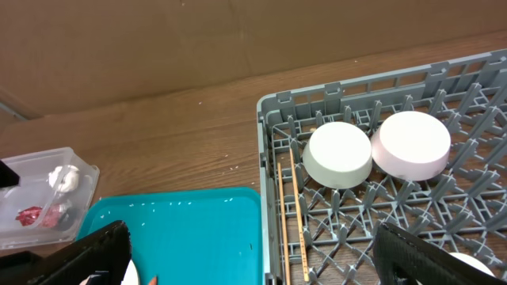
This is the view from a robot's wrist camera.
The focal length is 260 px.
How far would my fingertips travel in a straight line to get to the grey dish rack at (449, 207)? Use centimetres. Looks like 44 centimeters.
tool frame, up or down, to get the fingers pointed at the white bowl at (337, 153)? For pointing at the white bowl at (337, 153), the required vertical shift in the end effector's frame is down.
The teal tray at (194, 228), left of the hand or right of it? I'd say left.
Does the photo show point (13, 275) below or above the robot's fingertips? In the photo, point (13, 275) is below the robot's fingertips.
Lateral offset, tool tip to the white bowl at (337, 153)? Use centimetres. Roughly 14 centimeters right.
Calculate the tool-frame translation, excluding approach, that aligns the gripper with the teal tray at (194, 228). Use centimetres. The in-plane displacement from the gripper axis to the teal tray at (194, 228) amounts to 11 centimeters left and 29 centimeters down.
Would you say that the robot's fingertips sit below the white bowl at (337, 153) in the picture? Yes.
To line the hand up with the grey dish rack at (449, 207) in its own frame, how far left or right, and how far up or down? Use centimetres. It's 31 centimeters right and 19 centimeters down in the gripper's frame.
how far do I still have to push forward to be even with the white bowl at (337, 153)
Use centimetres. About 30 centimeters along the axis.
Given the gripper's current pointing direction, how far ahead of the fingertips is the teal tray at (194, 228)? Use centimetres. The teal tray at (194, 228) is 32 centimeters ahead.
